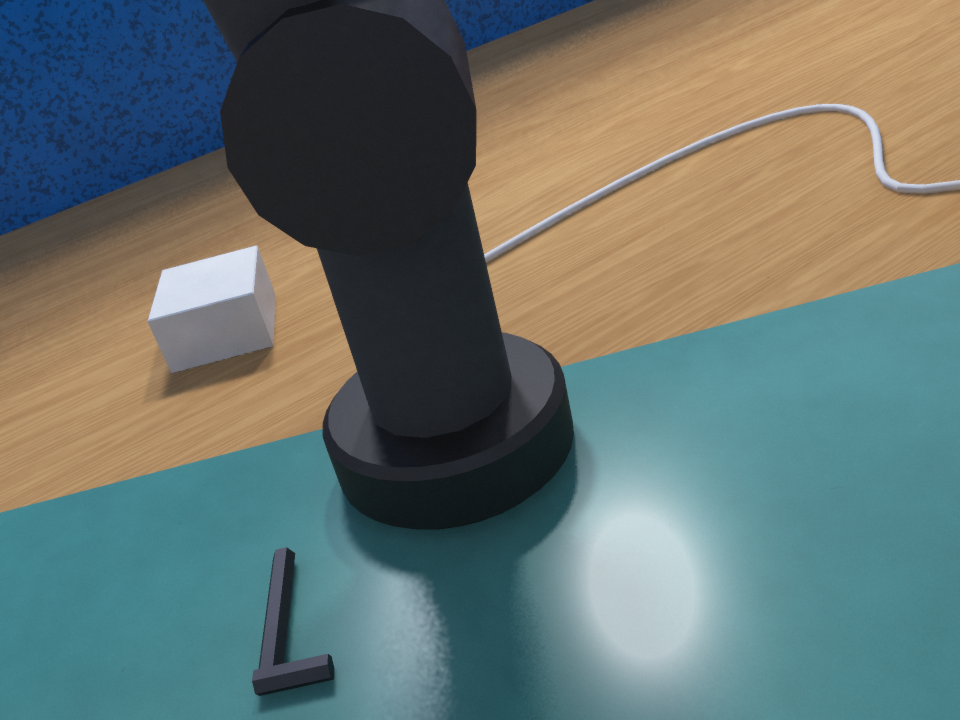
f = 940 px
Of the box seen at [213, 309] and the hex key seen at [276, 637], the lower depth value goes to the hex key.
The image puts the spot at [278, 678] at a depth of 34 centimeters.
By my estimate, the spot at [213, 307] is 56 centimeters from the camera.
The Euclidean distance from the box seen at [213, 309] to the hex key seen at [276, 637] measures 25 centimeters.
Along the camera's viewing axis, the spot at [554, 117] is 82 centimeters out.
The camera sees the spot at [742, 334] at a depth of 48 centimeters.
